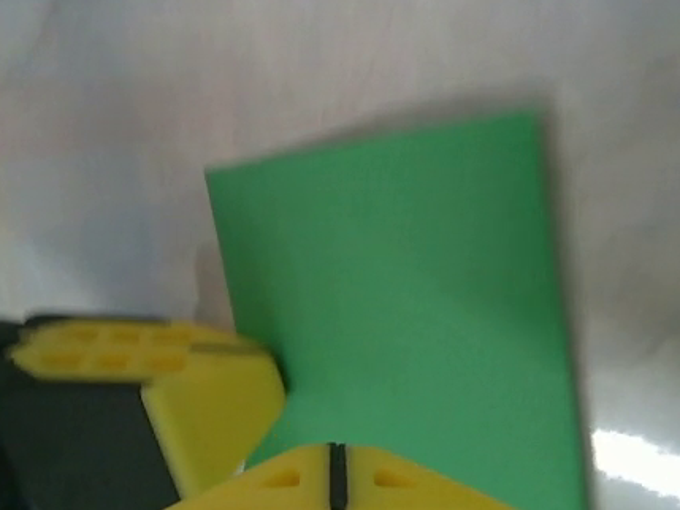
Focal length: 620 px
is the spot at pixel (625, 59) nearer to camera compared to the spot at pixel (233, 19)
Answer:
yes
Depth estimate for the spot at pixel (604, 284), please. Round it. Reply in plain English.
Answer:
Roughly 4 in.
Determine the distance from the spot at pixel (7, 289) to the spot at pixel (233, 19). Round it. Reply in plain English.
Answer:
It's about 8 in.
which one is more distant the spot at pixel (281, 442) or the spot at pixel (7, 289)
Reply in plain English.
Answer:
The spot at pixel (7, 289) sits farther back.
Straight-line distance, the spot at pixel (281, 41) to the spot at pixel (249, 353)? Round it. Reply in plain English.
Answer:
It's about 3 in.
